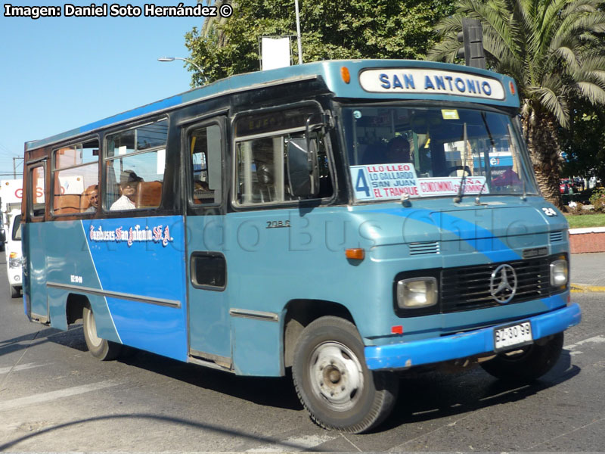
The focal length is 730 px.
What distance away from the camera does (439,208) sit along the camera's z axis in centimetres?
537

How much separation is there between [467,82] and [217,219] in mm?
2414

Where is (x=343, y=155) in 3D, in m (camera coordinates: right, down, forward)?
(0.30, -0.52, 5.30)

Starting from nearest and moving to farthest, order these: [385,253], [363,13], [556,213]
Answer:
[385,253], [556,213], [363,13]

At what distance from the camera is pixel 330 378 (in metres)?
5.41

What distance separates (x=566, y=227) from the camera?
5.97 m

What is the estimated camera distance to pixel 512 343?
17.5 ft

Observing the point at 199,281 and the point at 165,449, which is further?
the point at 199,281

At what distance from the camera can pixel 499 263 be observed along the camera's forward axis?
5352mm

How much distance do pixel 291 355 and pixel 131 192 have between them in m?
3.03

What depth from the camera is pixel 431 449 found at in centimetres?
484

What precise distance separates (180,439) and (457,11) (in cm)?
1810

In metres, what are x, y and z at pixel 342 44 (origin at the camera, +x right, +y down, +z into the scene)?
(1.49, -6.84, 27.19)

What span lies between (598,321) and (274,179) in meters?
5.64

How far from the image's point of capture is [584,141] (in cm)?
3278

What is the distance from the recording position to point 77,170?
9133 millimetres

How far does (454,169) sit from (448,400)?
6.38 ft

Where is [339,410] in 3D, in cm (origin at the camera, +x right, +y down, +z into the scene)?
(27, 135, 534)

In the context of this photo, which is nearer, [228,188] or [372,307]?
[372,307]

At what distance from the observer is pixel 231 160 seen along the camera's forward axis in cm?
615

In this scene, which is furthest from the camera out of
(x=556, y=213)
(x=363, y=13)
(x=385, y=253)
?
(x=363, y=13)

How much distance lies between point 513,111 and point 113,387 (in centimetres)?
479

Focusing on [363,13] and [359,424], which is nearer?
[359,424]
